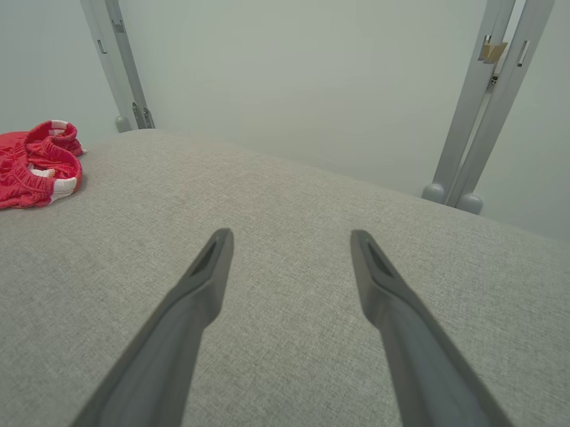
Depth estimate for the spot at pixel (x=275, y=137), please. Close to 77.3 centimeters.
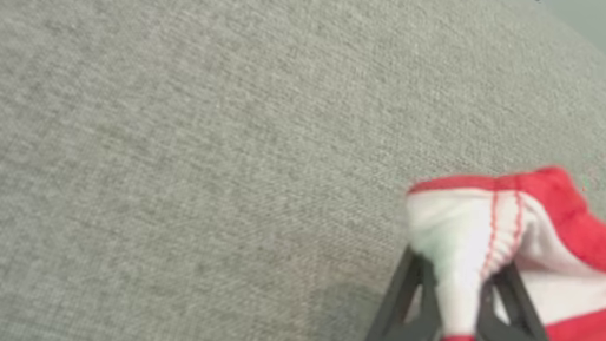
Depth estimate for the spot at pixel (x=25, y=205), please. Close to 10.9 centimeters.
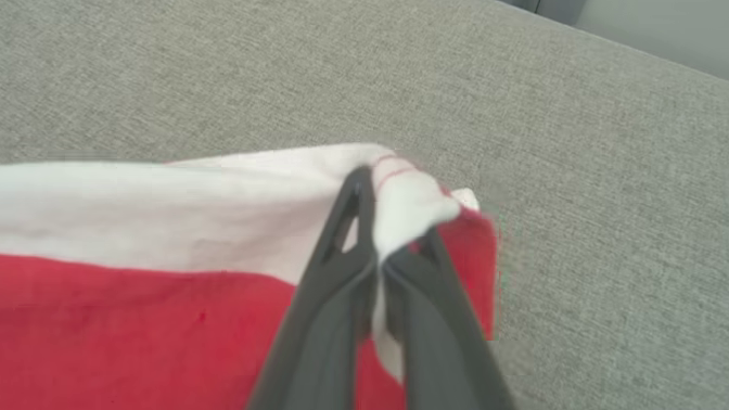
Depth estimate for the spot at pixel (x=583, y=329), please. Close to 17.1 centimeters.
